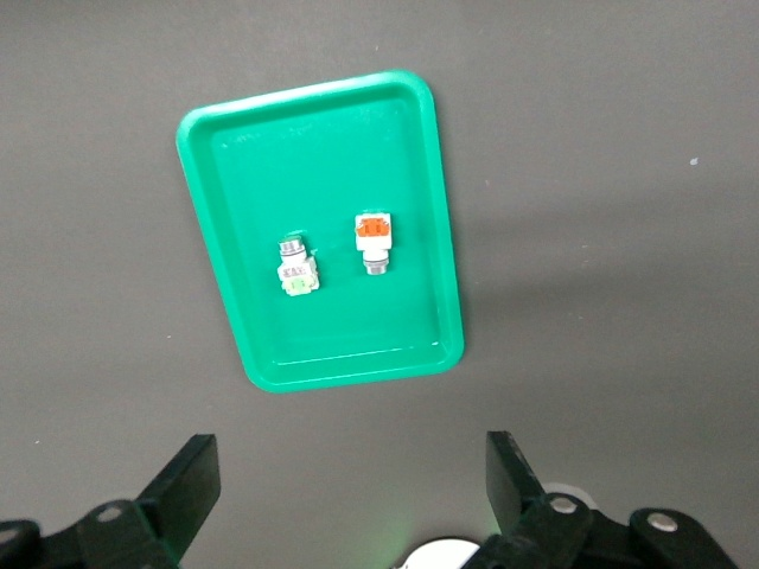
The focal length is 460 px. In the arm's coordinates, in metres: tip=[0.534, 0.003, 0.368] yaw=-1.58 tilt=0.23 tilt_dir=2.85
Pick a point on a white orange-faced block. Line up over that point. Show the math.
White orange-faced block: at (372, 237)
Spot straight below the gripper: (395, 242)
Gap right in the picture ≈ -0.022 m
Gap up in the picture ≈ 0.012 m
Picture right, in the arm's axes = (cos(yaw), sin(yaw)) = (cos(-1.58), sin(-1.58)) = (-0.009, -1.000)
Picture up, in the arm's axes = (-sin(yaw), cos(yaw)) = (1.000, -0.009)
Move = gap right * picture right + gap up * picture up = -0.022 * (-0.009, -1.000) + 0.012 * (1.000, -0.009) = (0.012, 0.022) m
New position = tip + move = (0.534, 0.003) + (0.012, 0.022) = (0.546, 0.025) m
Length of the move = sqrt(0.012^2 + 0.022^2) = 0.025 m
Lined up already (within 0.02 m)? 0.025 >= 0.02, so no
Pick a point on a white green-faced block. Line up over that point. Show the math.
White green-faced block: at (298, 270)
Spot straight below the gripper: (395, 242)
Gap right in the picture ≈ -0.105 m
Gap up in the picture ≈ -0.025 m
Picture right, in the arm's axes = (cos(yaw), sin(yaw)) = (cos(-1.58), sin(-1.58)) = (-0.009, -1.000)
Picture up, in the arm's axes = (-sin(yaw), cos(yaw)) = (1.000, -0.009)
Move = gap right * picture right + gap up * picture up = -0.105 * (-0.009, -1.000) + (-0.025) * (1.000, -0.009) = (-0.024, 0.105) m
New position = tip + move = (0.534, 0.003) + (-0.024, 0.105) = (0.510, 0.108) m
Length of the move = sqrt((-0.024)^2 + 0.105^2) = 0.108 m
Lined up already (within 0.02 m)? 0.108 >= 0.02, so no
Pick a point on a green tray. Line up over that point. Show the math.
Green tray: at (356, 154)
Spot straight below the gripper: (395, 242)
Gap right in the picture ≈ -0.040 m
Gap up in the picture ≈ 0.097 m
Picture right, in the arm's axes = (cos(yaw), sin(yaw)) = (cos(-1.58), sin(-1.58)) = (-0.009, -1.000)
Picture up, in the arm's axes = (-sin(yaw), cos(yaw)) = (1.000, -0.009)
Move = gap right * picture right + gap up * picture up = -0.040 * (-0.009, -1.000) + 0.097 * (1.000, -0.009) = (0.097, 0.039) m
New position = tip + move = (0.534, 0.003) + (0.097, 0.039) = (0.631, 0.042) m
Length of the move = sqrt(0.097^2 + 0.039^2) = 0.105 m
Lined up already (within 0.02 m)? 0.105 >= 0.02, so no
